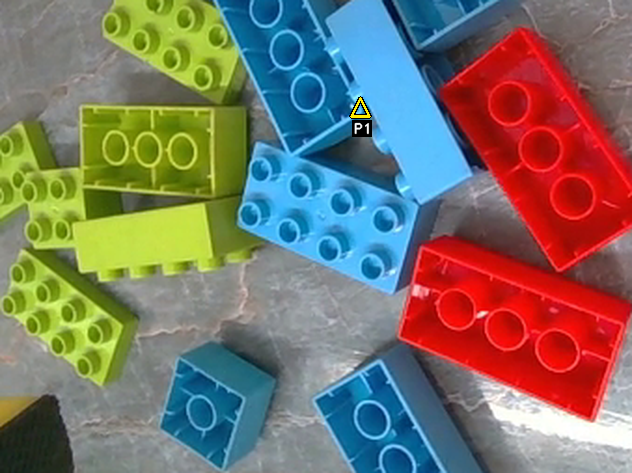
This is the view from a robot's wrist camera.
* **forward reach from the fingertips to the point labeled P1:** 0.139m
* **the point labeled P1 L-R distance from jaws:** Left by 0.019m
